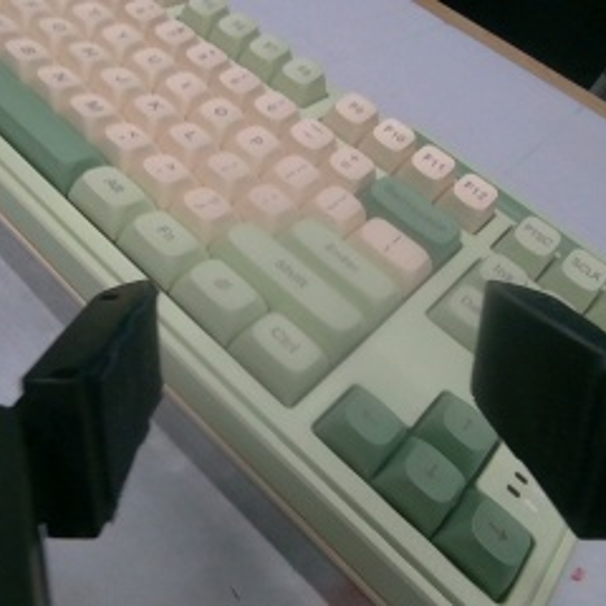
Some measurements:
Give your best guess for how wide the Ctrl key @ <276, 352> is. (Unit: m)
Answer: 0.022 meters
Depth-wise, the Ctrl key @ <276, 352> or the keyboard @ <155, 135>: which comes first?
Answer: The Ctrl key
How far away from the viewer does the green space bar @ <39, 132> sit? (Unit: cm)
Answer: 17.2 centimeters
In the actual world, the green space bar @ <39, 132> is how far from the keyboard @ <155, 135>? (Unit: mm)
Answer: 37 millimeters
